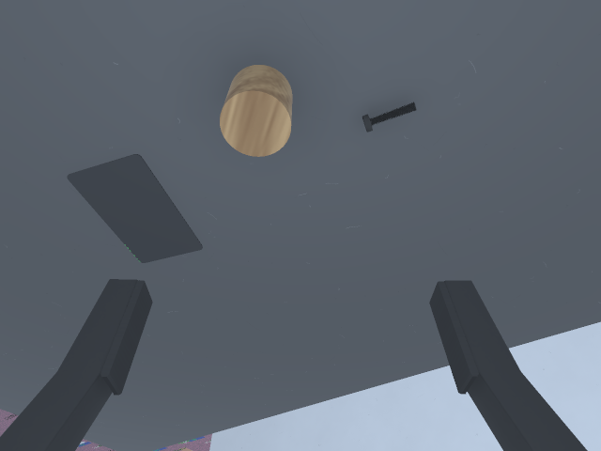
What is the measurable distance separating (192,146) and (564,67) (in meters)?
0.21

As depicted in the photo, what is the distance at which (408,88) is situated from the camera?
206mm

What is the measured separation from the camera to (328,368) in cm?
40.6

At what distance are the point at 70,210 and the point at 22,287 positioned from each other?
0.364 feet

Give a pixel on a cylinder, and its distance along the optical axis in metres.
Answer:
[257, 111], 0.179 metres

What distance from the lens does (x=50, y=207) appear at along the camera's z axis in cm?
26.1

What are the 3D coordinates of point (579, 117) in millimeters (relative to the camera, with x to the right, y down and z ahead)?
(158, -61, 217)

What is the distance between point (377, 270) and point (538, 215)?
0.12 m

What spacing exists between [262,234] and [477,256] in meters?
0.16

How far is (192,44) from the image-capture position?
0.19m

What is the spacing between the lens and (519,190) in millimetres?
250

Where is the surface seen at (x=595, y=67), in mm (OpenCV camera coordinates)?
(153, -82, 198)

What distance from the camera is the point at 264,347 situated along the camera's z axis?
1.241ft

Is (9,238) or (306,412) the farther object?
(306,412)

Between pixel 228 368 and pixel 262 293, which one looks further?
pixel 228 368

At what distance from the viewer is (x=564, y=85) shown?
20.4 cm

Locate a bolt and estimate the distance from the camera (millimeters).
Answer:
(387, 116), 209 millimeters

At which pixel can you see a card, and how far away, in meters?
[136,209], 0.261 meters

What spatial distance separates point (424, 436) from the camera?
1.740ft

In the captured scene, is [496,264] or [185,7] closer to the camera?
[185,7]
